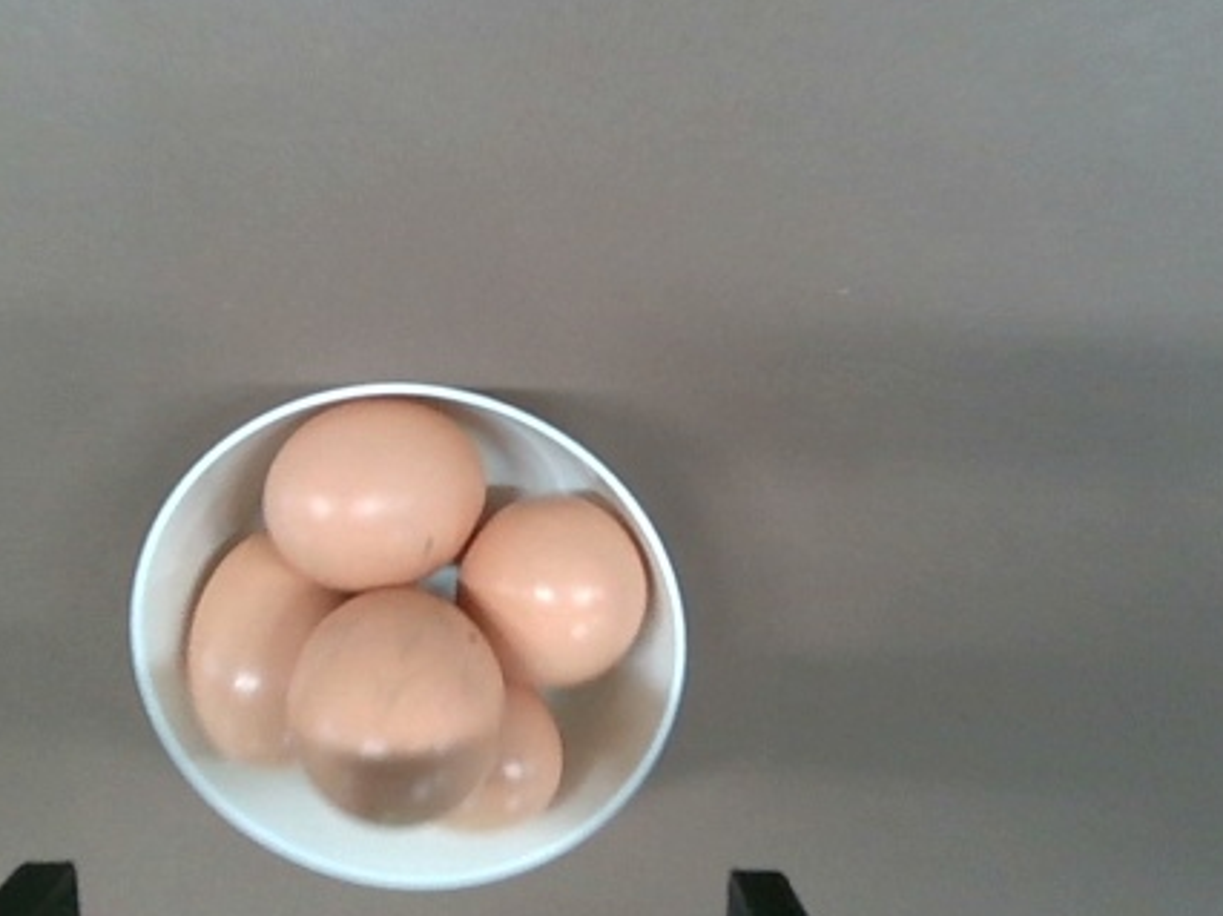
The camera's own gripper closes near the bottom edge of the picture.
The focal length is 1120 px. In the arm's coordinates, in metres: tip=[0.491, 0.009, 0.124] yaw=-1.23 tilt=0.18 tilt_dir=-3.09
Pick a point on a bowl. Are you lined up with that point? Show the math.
Bowl: at (615, 716)
Spot straight below the gripper: (442, 720)
Offset right in the image ~ 0.037 m
Offset up in the image ~ -0.022 m
Image right, in the arm's axes = (cos(yaw), sin(yaw)) = (cos(-1.23), sin(-1.23)) = (0.334, -0.942)
Image up, in the arm's axes = (-sin(yaw), cos(yaw)) = (0.942, 0.334)
Move = offset right * image right + offset up * image up = 0.037 * (0.334, -0.942) + (-0.022) * (0.942, 0.334) = (-0.008, -0.042) m
Goal = tip + move = (0.491, 0.009) + (-0.008, -0.042) = (0.483, -0.033) m
Distance to move = sqrt((-0.008)**2 + (-0.042)**2) = 0.043 m
Lined up (within 0.02 m)? 0.043 >= 0.02, so no
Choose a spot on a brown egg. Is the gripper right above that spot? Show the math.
Brown egg: at (400, 687)
Spot straight below the gripper: (442, 720)
Offset right in the image ~ -0.008 m
Offset up in the image ~ 0.005 m
Image right, in the arm's axes = (cos(yaw), sin(yaw)) = (cos(-1.23), sin(-1.23)) = (0.334, -0.942)
Image up, in the arm's axes = (-sin(yaw), cos(yaw)) = (0.942, 0.334)
Move = offset right * image right + offset up * image up = -0.008 * (0.334, -0.942) + 0.005 * (0.942, 0.334) = (0.002, 0.009) m
Goal = tip + move = (0.491, 0.009) + (0.002, 0.009) = (0.493, 0.018) m
Distance to move = sqrt(0.002**2 + 0.009**2) = 0.009 m
Lined up (within 0.02 m)? 0.009 < 0.02, so yes
